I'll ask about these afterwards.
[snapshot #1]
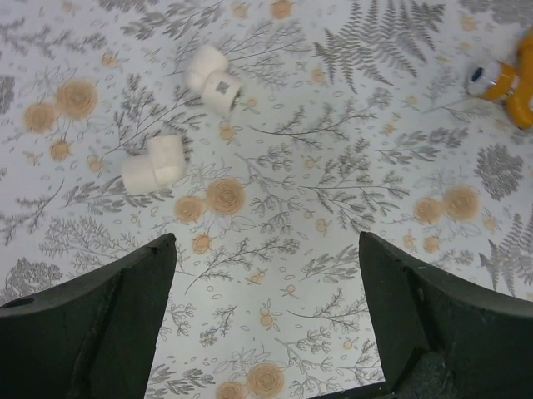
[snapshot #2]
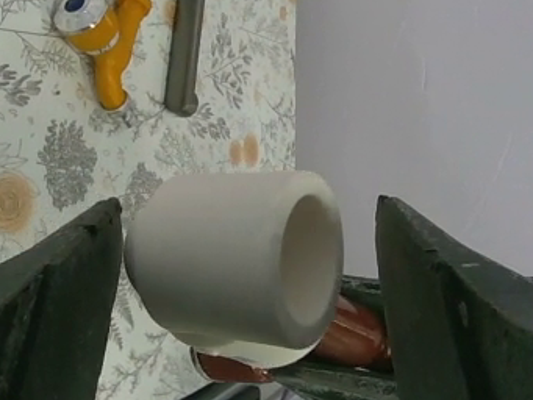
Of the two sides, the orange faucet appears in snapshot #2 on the left.
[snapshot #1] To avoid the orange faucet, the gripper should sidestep left.
